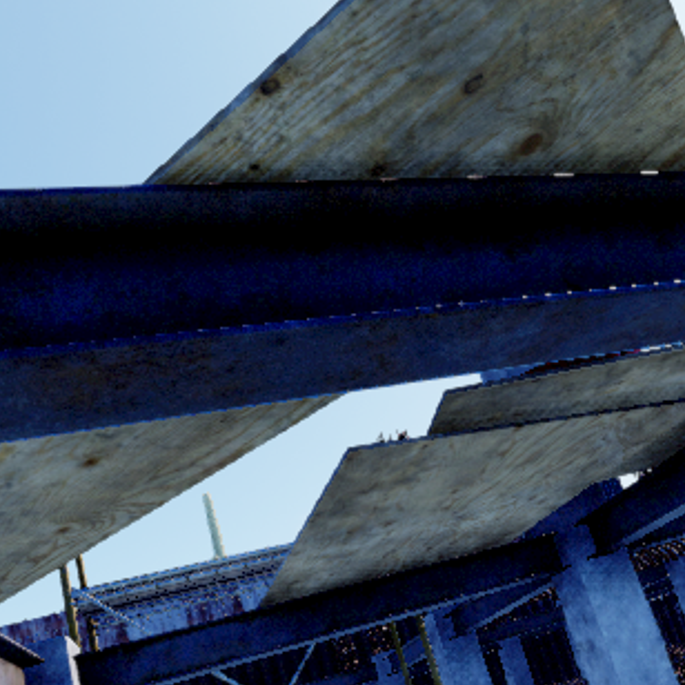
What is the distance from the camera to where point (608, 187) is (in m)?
1.99

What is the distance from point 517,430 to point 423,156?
220cm

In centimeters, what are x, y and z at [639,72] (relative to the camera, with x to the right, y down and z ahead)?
(69, -61, 168)

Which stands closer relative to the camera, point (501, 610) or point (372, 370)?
point (372, 370)

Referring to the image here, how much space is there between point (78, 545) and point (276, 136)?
2564 mm

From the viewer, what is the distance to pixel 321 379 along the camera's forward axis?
69.7 inches

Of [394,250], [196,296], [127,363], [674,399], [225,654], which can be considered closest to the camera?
[127,363]

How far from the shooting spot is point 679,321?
1983 mm

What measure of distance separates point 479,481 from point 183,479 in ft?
6.42

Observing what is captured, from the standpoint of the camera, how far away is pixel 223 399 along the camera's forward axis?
1.74 metres

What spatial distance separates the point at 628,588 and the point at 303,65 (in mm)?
6326

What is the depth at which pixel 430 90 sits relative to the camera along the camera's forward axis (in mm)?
1611

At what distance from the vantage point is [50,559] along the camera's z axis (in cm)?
356

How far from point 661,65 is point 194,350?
4.02 feet

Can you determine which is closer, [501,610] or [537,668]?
[501,610]

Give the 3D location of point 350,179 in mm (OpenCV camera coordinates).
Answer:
(37, -364, 1788)

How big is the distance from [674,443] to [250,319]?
4.41 meters

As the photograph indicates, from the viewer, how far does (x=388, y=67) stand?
1.54 metres

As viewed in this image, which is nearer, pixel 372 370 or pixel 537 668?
pixel 372 370

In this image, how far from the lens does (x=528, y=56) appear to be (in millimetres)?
1584

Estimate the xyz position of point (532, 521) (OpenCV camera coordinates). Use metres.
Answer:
(1.67, 1.57, 5.92)

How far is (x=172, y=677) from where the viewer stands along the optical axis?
221 inches

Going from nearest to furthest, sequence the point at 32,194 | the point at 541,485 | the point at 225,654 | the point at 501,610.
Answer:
1. the point at 32,194
2. the point at 541,485
3. the point at 225,654
4. the point at 501,610
